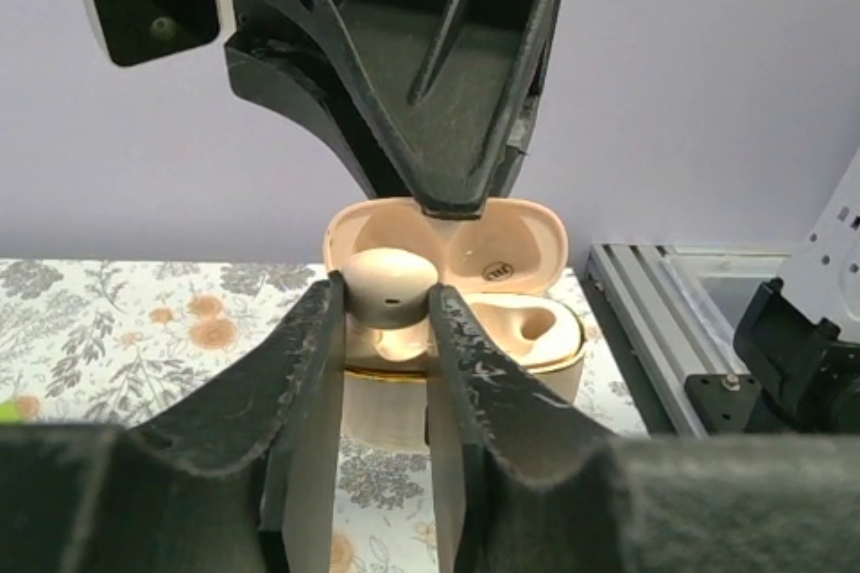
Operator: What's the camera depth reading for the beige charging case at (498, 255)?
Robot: approx. 167 millimeters
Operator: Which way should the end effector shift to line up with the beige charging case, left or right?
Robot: right
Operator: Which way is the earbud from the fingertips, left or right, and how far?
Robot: 1 millimeter to the right
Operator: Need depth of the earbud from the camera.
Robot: approx. 137 millimeters
